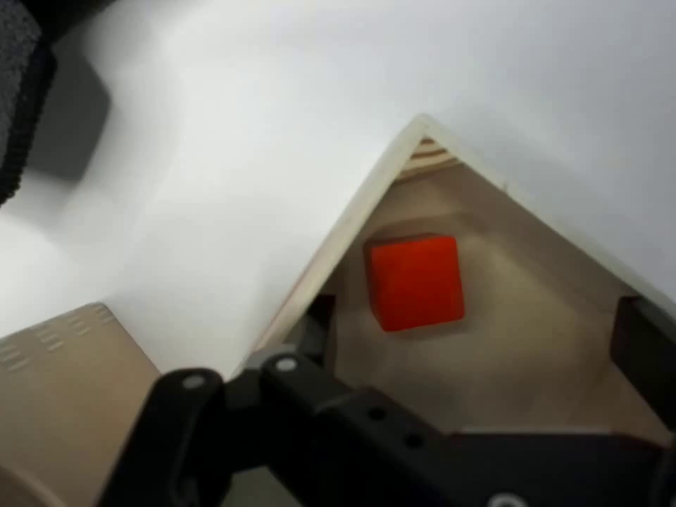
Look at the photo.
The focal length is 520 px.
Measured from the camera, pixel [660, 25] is 7.9 in away.
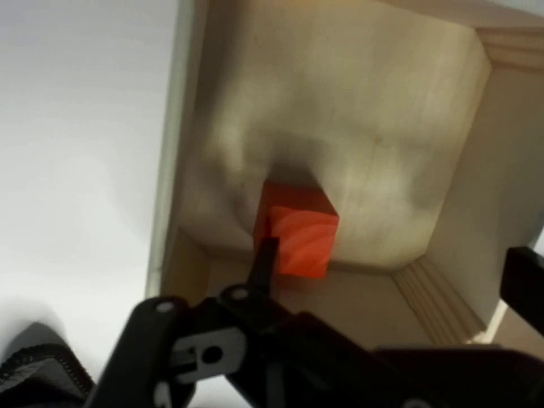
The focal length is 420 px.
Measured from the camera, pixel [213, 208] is 7.6 in away.
